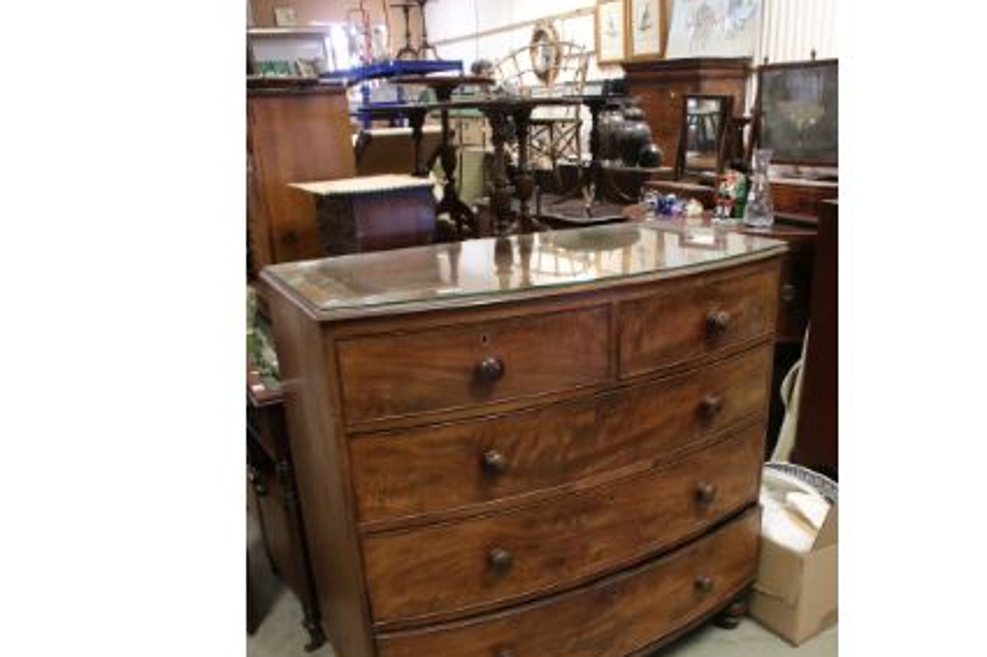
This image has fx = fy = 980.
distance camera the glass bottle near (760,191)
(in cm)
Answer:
279.9
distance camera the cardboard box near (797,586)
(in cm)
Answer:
253.0
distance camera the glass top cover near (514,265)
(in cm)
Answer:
208.0
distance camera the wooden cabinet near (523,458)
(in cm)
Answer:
200.7
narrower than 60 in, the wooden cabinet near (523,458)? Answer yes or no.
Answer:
Yes
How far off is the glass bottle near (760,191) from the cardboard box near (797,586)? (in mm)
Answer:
1119
